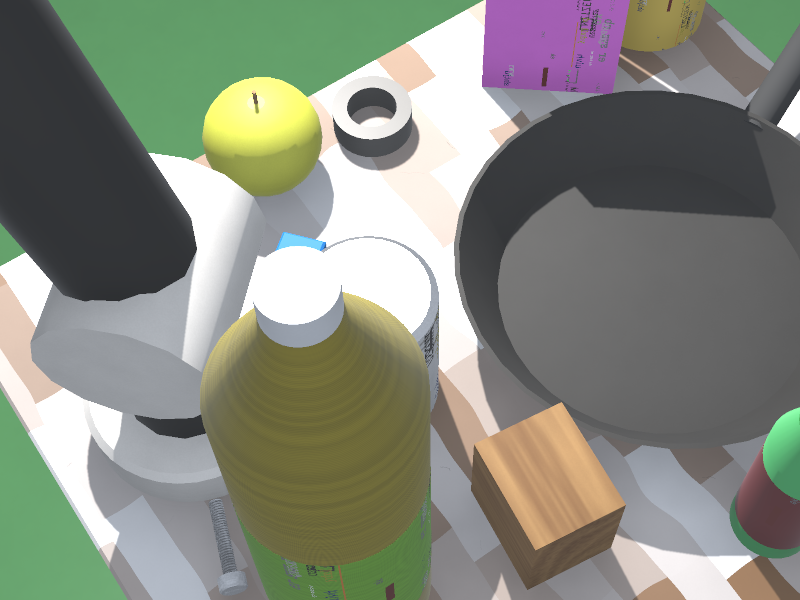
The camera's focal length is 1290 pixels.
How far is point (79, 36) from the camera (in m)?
2.039
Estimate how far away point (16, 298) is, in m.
0.787
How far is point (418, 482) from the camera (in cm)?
52.1
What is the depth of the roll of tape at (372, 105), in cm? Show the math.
Actual span ≈ 5.5 cm
Edge pixels: (372, 76), (372, 156)
Span in pixels = 156 − 76 = 80 px
Depth = focal length × actual span / span in pixels = 1290 × 5.5 / 80 = 88.7 cm
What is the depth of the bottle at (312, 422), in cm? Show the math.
Actual span ≈ 8.5 cm
Edge pixels: (203, 422), (429, 422)
Span in pixels = 429 − 203 = 226 px
Depth = focal length × actual span / span in pixels = 1290 × 8.5 / 226 = 48.5 cm
